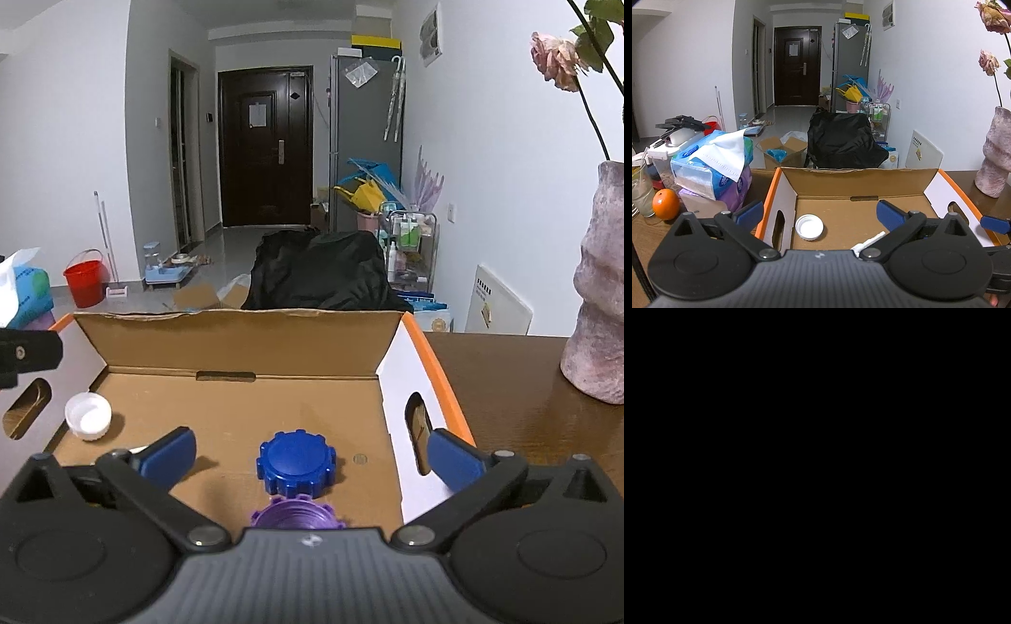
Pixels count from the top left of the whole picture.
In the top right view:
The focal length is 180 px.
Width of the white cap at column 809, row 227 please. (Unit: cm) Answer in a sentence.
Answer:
Measured across, the white cap at column 809, row 227 comes to 4.3 centimetres.
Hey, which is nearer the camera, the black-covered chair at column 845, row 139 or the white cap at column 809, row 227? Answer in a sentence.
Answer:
Between the white cap at column 809, row 227 and the black-covered chair at column 845, row 139, the nearer to the camera turns out to be the white cap.
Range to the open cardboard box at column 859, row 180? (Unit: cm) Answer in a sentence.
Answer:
The range from the camera to the open cardboard box at column 859, row 180 is 31.9 centimetres.
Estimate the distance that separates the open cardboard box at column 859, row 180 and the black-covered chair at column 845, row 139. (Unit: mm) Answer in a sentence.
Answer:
The straight-line distance between the open cardboard box at column 859, row 180 and the black-covered chair at column 845, row 139 is 1052 millimetres.
